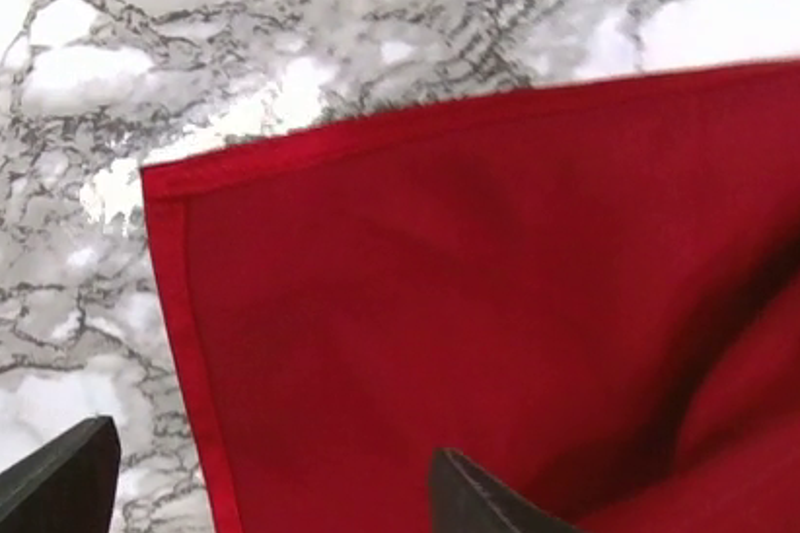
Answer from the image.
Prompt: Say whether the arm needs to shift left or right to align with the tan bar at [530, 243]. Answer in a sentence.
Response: I don't see a tan bar.

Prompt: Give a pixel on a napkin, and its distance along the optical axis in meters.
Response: [545, 284], 0.20 m

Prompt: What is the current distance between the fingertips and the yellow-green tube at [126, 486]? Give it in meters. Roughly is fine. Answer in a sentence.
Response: This photo doesn't show any yellow-green tube.

